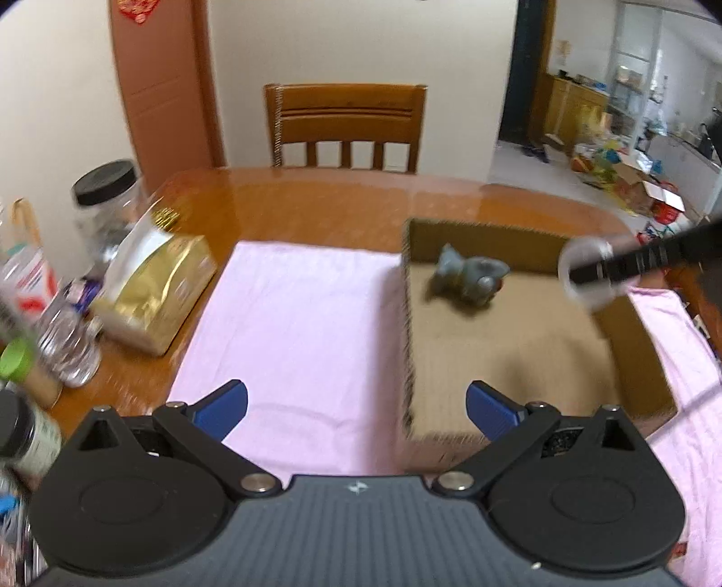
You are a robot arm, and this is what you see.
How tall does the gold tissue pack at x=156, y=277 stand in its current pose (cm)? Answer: The gold tissue pack at x=156, y=277 rises 9.1 cm from the table.
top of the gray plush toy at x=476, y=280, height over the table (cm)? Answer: The top of the gray plush toy at x=476, y=280 is 6.7 cm above the table.
